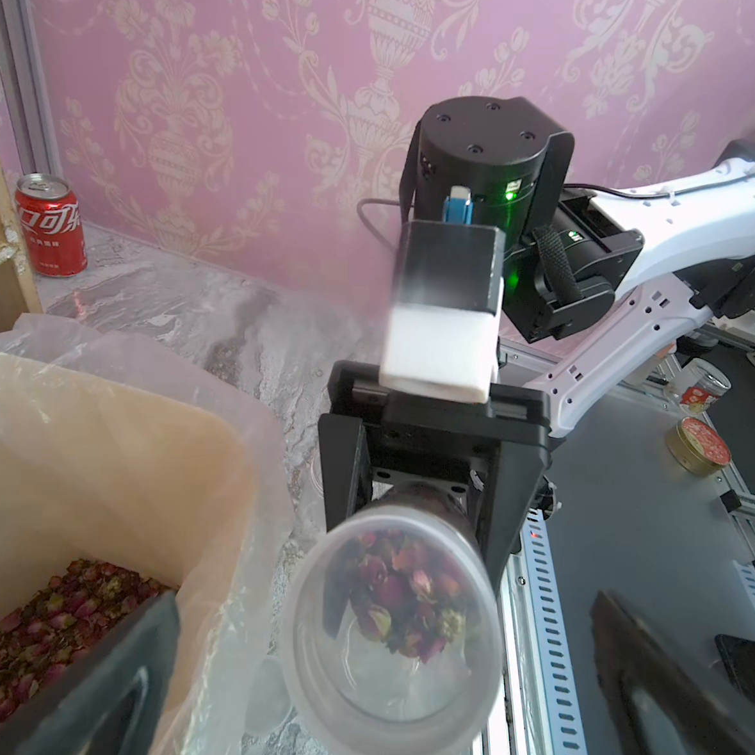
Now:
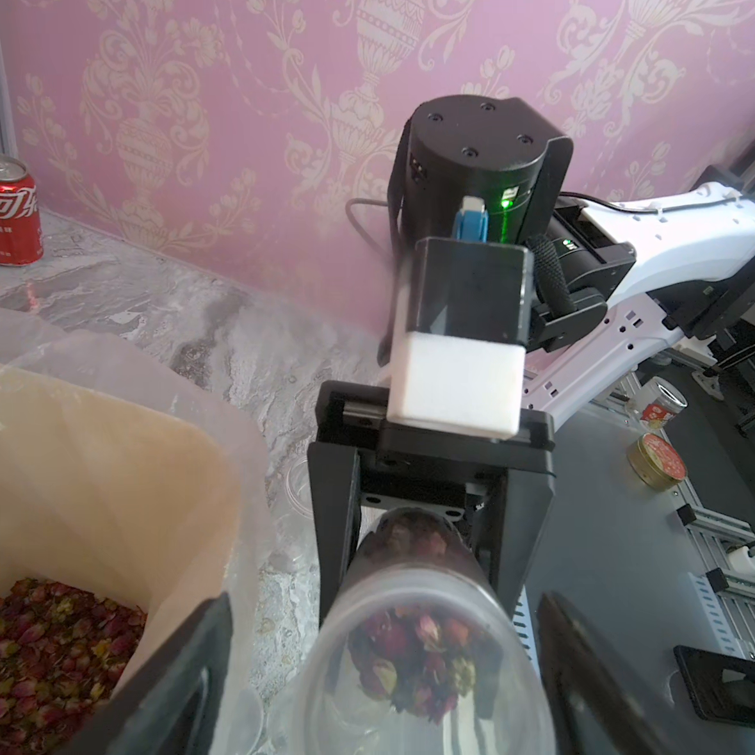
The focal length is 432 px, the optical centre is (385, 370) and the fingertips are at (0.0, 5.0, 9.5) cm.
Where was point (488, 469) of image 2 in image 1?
[483, 442]
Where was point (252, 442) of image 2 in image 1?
[267, 427]
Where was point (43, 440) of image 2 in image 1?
[83, 430]
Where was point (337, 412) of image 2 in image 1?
[347, 389]
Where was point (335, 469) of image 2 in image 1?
[340, 440]
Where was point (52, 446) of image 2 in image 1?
[91, 436]
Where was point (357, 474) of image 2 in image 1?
[363, 444]
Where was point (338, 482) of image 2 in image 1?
[343, 451]
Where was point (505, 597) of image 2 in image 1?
[492, 557]
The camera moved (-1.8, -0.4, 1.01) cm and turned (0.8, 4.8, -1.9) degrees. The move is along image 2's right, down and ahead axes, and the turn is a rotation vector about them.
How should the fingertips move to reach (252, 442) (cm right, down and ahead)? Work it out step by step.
Same point in image 1: (267, 427)
Lens distortion: small
Corrected for the turn = (267, 427) rotated by (-0.8, -4.8, 1.9) degrees = (225, 430)
Shift in x = 225 − 252 = -27 px
Pixels from centre = 225 − 385 = -160 px
Depth = (focal length × move right − pixels from centre × move ahead) ÷ shift = (432 × (-1.8) − (-160) × 1.01) ÷ (-27) = (-777.6 − (-161.6)) ÷ (-27) = -616 ÷ (-27) = 22.8 cm
Right of the camera ≈ -7.0 cm
Down from the camera ≈ 3.6 cm
From the fingertips = (right, down, depth) − fingertips = (-7.0, 3.6, 22.8) − (0.0, 5.0, 9.5) = (-7.0, -1.4, 13.3) cm
Is that point where the fingertips would close? no
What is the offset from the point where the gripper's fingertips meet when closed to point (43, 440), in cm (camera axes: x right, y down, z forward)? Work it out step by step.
Same point in image 1: (83, 430)
Lens distortion: small
Corrected for the turn = (83, 430) rotated by (-0.8, -4.8, 1.9) degrees = (23, 429)
Shift in x = 23 − 43 = -20 px
Pixels from centre = 23 − 385 = -362 px
Depth = (focal length × move right − pixels from centre × move ahead) ÷ shift = (432 × (-1.8) − (-362) × 1.01) ÷ (-20) = (-777.6 − (-365.62)) ÷ (-20) = -411.98 ÷ (-20) = 20.6 cm
Right of the camera ≈ -16.3 cm
Down from the camera ≈ 3.1 cm
From the fingertips = (right, down, depth) − fingertips = (-16.3, 3.1, 20.6) − (0.0, 5.0, 9.5) = (-16.3, -1.9, 11.1) cm
Is that point where the fingertips would close? no
